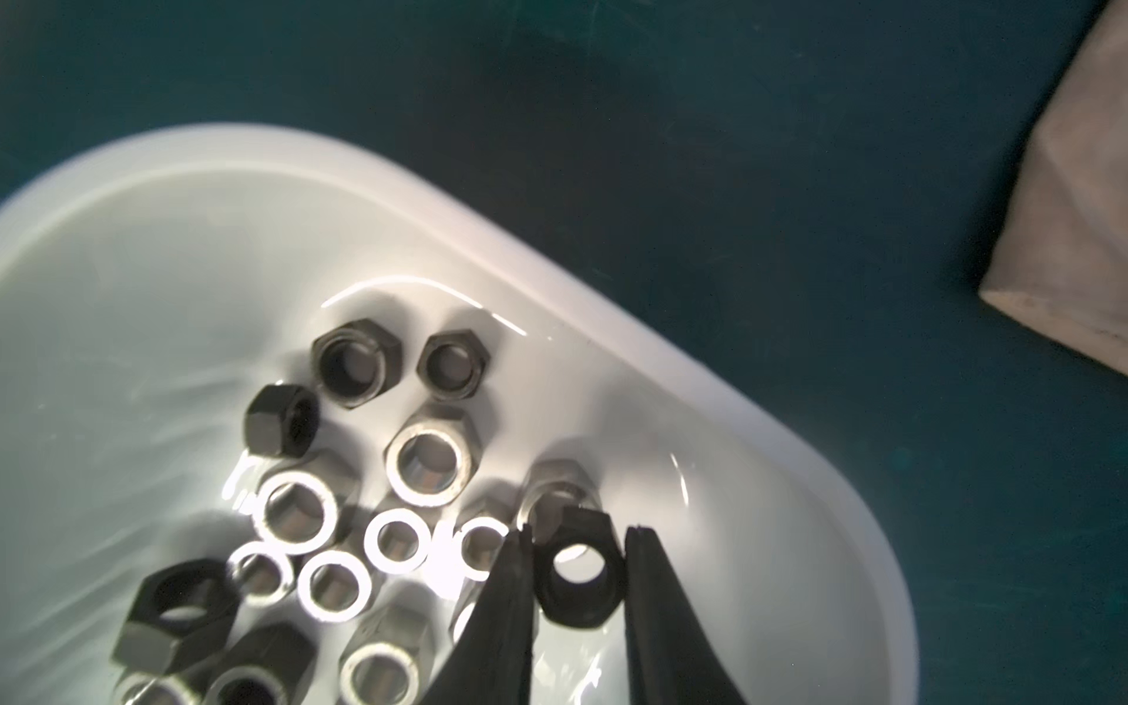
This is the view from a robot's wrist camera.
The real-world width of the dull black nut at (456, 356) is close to 1.8 centimeters.
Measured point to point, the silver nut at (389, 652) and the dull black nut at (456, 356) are 8.3 centimeters apart.
